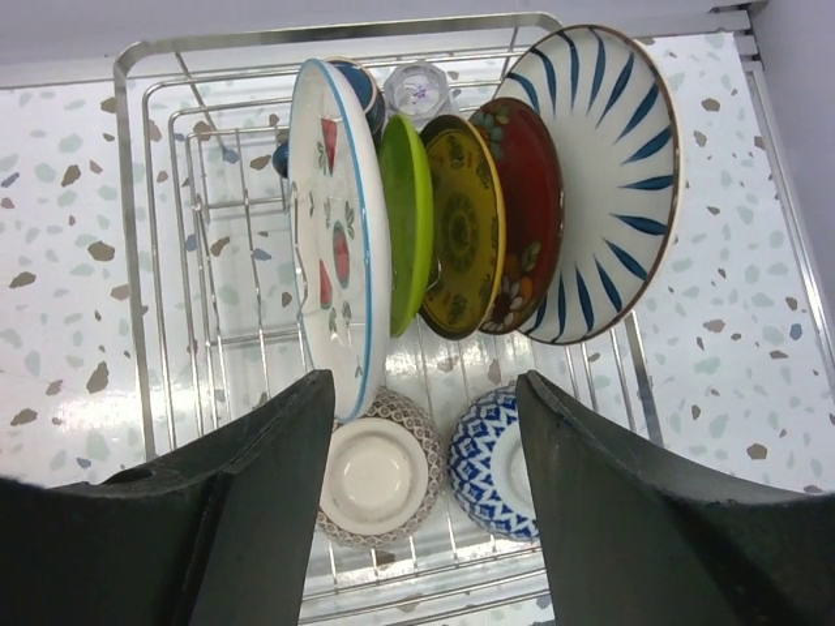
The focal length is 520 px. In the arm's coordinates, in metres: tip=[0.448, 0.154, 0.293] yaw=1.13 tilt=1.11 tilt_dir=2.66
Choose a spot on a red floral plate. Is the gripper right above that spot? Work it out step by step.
Red floral plate: at (522, 215)
Where the gripper would land: (400, 416)
Offset right in the image ≈ 0.076 m
Offset up in the image ≈ 0.127 m
Image right, in the arm's axes = (cos(yaw), sin(yaw)) = (cos(1.13), sin(1.13)) = (0.427, 0.904)
Image up, in the arm's axes = (-sin(yaw), cos(yaw)) = (-0.904, 0.427)
Move = offset right × image right + offset up × image up = 0.076 × (0.427, 0.904) + 0.127 × (-0.904, 0.427) = (-0.082, 0.123) m
New position = tip + move = (0.448, 0.154) + (-0.082, 0.123) = (0.366, 0.277) m
Distance to move = √((-0.082)² + 0.123²) = 0.148 m
Lined up (within 0.02 m)? 0.148 ≥ 0.02, so no
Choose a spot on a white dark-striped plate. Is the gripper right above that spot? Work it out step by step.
White dark-striped plate: at (607, 171)
Where the gripper would land: (400, 416)
Offset right in the image ≈ 0.120 m
Offset up in the image ≈ 0.142 m
Image right, in the arm's axes = (cos(yaw), sin(yaw)) = (cos(1.13), sin(1.13)) = (0.427, 0.904)
Image up, in the arm's axes = (-sin(yaw), cos(yaw)) = (-0.904, 0.427)
Move = offset right × image right + offset up × image up = 0.120 × (0.427, 0.904) + 0.142 × (-0.904, 0.427) = (-0.077, 0.169) m
New position = tip + move = (0.448, 0.154) + (-0.077, 0.169) = (0.371, 0.323) m
Distance to move = √((-0.077)² + 0.169²) = 0.186 m
Lined up (within 0.02 m)? 0.186 ≥ 0.02, so no
